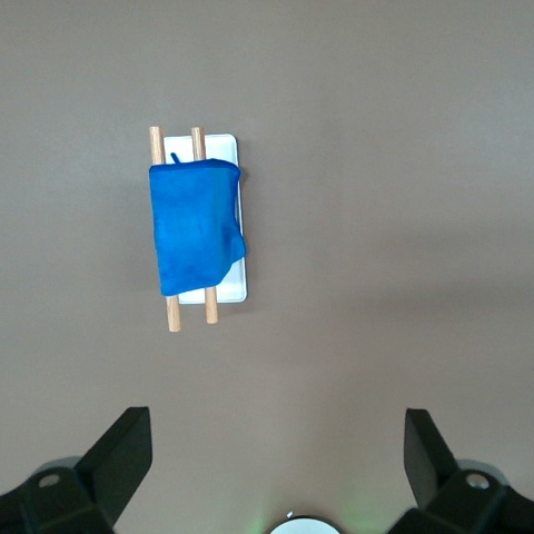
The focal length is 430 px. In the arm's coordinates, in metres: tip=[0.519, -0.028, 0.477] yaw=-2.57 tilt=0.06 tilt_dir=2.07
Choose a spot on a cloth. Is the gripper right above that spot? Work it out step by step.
Cloth: at (198, 239)
Going straight down, the gripper lands at: (299, 265)
Error right in the image ~ -0.119 m
Error up in the image ~ 0.049 m
Image right, in the arm's axes = (cos(yaw), sin(yaw)) = (cos(-2.57), sin(-2.57)) = (-0.841, -0.541)
Image up, in the arm's axes = (-sin(yaw), cos(yaw)) = (0.541, -0.841)
Move = error right * image right + error up * image up = -0.119 * (-0.841, -0.541) + 0.049 * (0.541, -0.841) = (0.127, 0.023) m
Target = tip + move = (0.519, -0.028) + (0.127, 0.023) = (0.646, -0.005) m
Distance to move = sqrt(0.127**2 + 0.023**2) = 0.129 m
Lined up (within 0.02 m)? 0.129 >= 0.02, so no
